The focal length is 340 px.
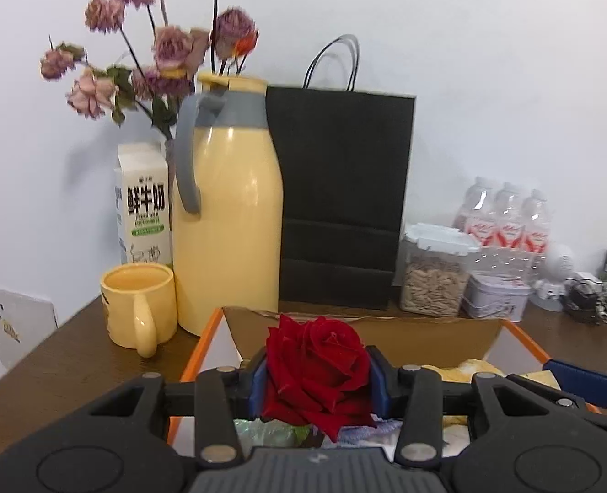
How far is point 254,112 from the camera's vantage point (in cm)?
37.2

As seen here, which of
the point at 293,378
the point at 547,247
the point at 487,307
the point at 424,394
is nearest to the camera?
the point at 424,394

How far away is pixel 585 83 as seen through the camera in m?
0.474

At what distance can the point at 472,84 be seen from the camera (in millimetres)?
517

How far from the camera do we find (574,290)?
1.785ft

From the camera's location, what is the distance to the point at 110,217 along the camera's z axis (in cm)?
64.8

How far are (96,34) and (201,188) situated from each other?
0.568 metres

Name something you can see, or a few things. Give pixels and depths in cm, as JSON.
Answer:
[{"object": "glossy yellow jug", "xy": [228, 210], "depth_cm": 36.3}, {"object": "matte black paper bag", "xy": [343, 193], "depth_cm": 49.1}]

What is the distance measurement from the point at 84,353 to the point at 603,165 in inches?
38.71

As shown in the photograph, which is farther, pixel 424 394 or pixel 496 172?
pixel 496 172

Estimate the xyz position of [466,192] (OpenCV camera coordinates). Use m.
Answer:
(0.298, -0.104, 0.575)

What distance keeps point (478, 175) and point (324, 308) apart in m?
0.372

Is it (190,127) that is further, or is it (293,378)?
(190,127)

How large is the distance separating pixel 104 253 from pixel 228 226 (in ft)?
1.560

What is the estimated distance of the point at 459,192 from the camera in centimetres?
57.7

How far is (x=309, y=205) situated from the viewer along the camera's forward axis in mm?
503

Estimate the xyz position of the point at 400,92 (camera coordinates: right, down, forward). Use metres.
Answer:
(0.165, -0.272, 0.539)

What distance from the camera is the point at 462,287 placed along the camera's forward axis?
18.94 inches
